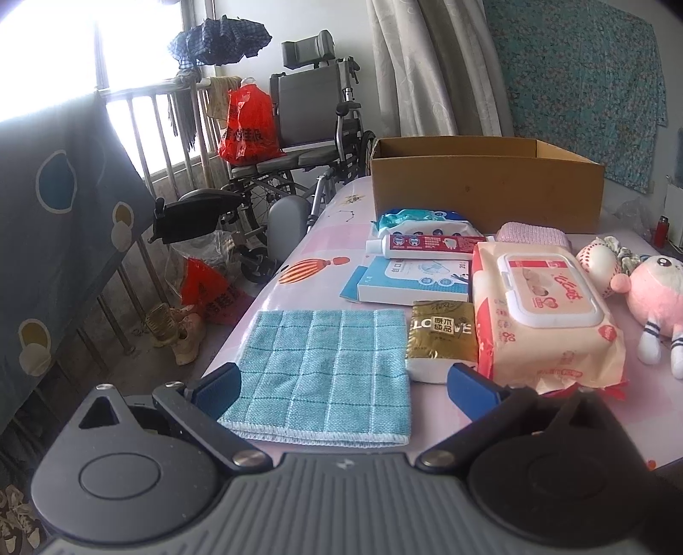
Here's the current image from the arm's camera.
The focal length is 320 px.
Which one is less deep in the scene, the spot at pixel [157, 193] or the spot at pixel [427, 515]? The spot at pixel [427, 515]
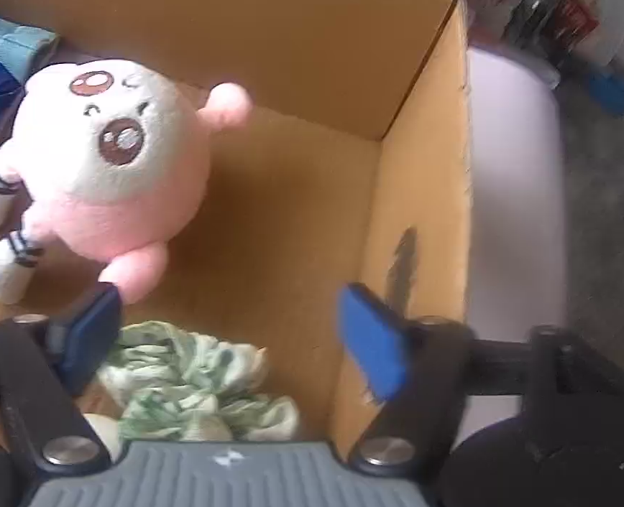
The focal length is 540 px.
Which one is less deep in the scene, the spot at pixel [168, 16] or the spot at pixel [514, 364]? The spot at pixel [514, 364]
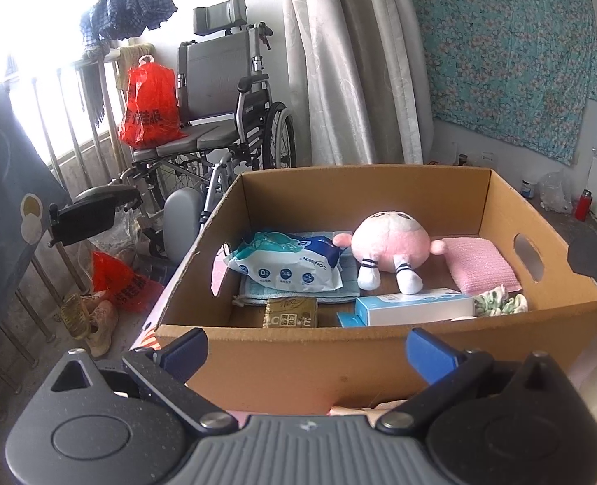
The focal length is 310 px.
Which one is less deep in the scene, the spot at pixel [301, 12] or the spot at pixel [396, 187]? The spot at pixel [396, 187]
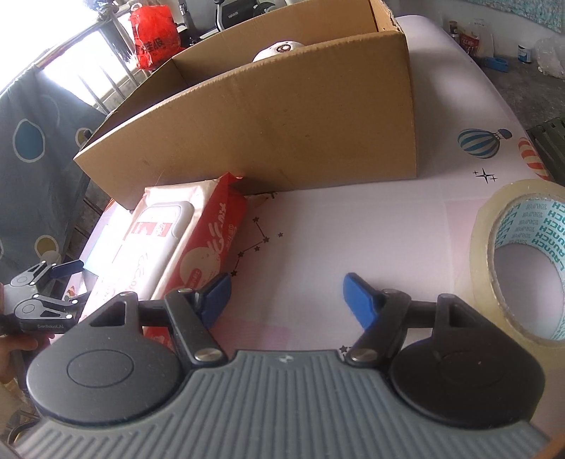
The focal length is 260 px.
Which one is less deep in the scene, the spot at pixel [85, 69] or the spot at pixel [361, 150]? The spot at pixel [361, 150]
